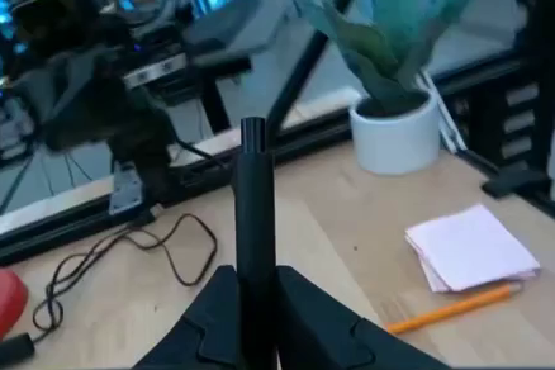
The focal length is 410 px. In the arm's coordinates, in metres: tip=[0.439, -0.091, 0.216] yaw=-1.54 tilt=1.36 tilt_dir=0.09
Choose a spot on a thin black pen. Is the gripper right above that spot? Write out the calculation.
Thin black pen: pixel (252, 218)
Going straight down, the gripper lands at: (256, 281)
Gap right in the image ≈ 0.004 m
Gap up in the image ≈ 0.001 m
Image right, in the arm's axes = (cos(yaw), sin(yaw)) = (cos(-1.54), sin(-1.54)) = (0.031, -1.000)
Image up, in the arm's axes = (-sin(yaw), cos(yaw)) = (1.000, 0.031)
Move = gap right × image right + gap up × image up = 0.004 × (0.031, -1.000) + 0.001 × (1.000, 0.031) = (0.001, -0.004) m
New position = tip + move = (0.439, -0.091) + (0.001, -0.004) = (0.440, -0.095) m
Length of the move = √(0.001² + (-0.004)²) = 0.004 m
Lined up (within 0.02 m)? 0.004 < 0.02, so yes
